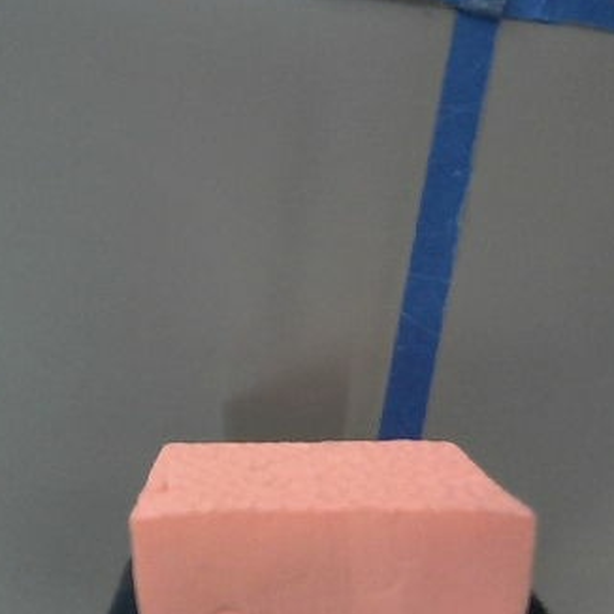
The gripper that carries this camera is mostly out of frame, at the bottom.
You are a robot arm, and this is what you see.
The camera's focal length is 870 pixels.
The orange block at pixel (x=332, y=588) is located 41 millimetres from the end effector's fingertips.
